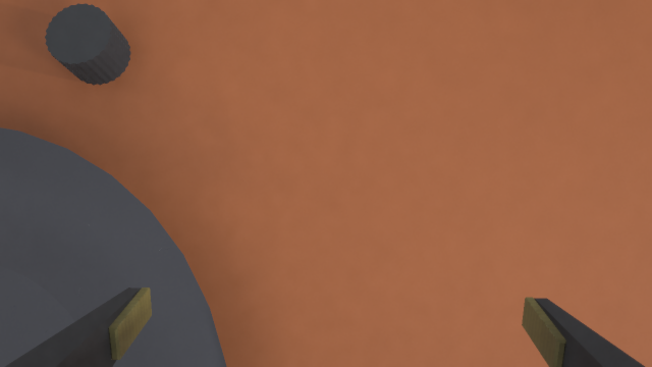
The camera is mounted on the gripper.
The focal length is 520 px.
Q: I'd like the distance from the camera to the cap @ [88, 44]. A rough figure will do. Spell it out.
A: Twenty centimetres
Q: Report the depth value at the surface at [88, 40]. A rough figure will do. Spell it out.
A: Twenty centimetres
Q: Estimate depth: the surface at [35, 234]. A rough figure will do. Spell it out.
A: Twenty centimetres
Q: Depth of the surface at [115, 138] from the viewer? A rough figure will do. Spell it out.
A: Twenty-one centimetres
Q: how far away is the surface at [154, 163] from the camera in this shot
A rough figure will do. Spell it out.
A: Twenty-one centimetres
